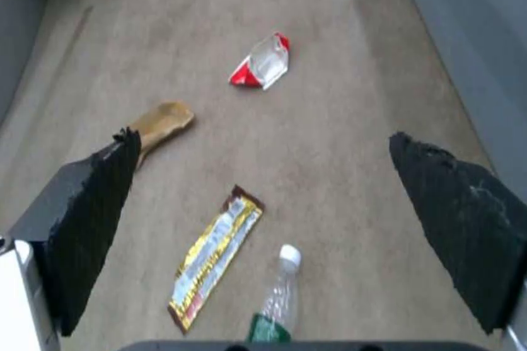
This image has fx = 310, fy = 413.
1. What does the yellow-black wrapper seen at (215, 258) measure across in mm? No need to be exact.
Approx. 76 mm.
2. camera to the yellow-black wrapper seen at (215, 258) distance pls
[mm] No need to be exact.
Approx. 531 mm.
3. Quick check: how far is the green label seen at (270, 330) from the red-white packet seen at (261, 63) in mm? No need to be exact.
Approx. 455 mm.
